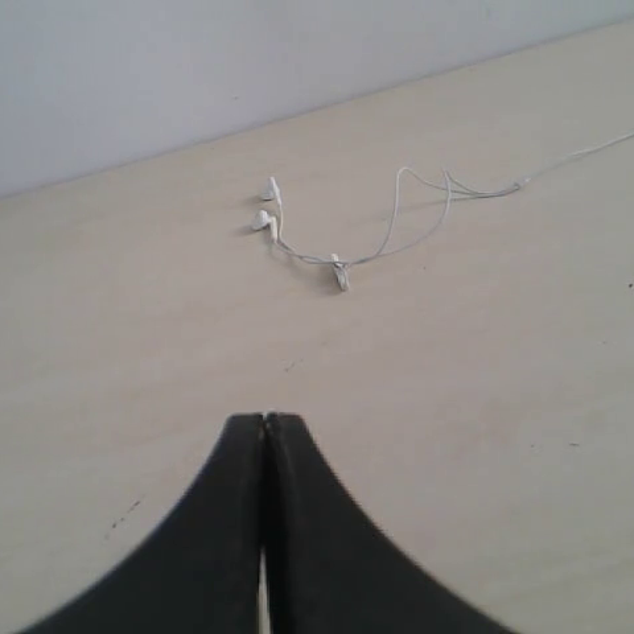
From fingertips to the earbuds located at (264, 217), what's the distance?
39.7 cm
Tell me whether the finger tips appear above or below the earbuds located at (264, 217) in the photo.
below
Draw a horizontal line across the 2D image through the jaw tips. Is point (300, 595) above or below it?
below
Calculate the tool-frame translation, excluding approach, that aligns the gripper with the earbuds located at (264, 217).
0.2 cm left / 5.5 cm down
